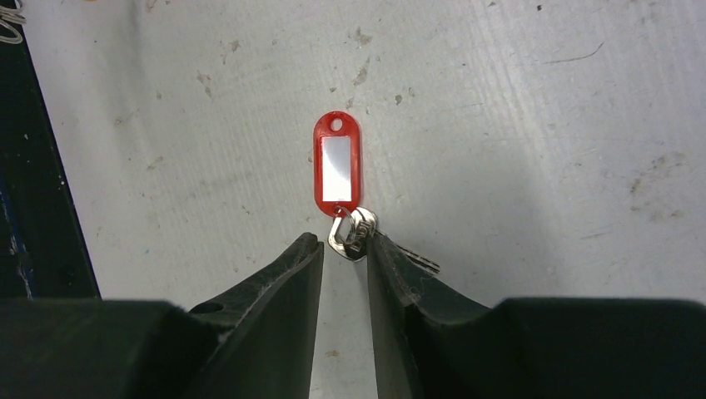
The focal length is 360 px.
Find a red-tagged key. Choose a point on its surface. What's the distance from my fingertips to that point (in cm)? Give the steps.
Where the fingertips would meet: at (343, 243), depth ≈ 14.9 cm
Red-tagged key: at (336, 132), depth ≈ 16.8 cm
Forward = object depth - fingertip depth = 16.8 - 14.9 = 1.9 cm
Right of the fingertips ≈ -0.3 cm
Down from the fingertips ≈ -4.9 cm
Total distance = √(forward² + right² + down²) = √(1.9² + (-0.3)² + (-4.9)²) = 5.3 cm
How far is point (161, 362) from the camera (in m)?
0.032
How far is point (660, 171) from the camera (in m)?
0.129
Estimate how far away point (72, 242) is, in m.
0.239
